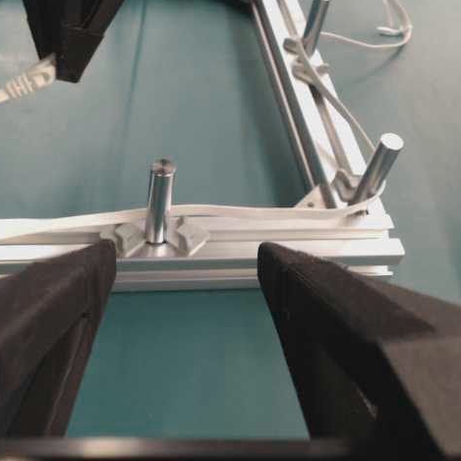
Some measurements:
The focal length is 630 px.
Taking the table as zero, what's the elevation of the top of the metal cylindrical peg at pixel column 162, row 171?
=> 7.8cm.
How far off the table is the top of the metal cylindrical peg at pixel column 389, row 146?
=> 8.0cm.
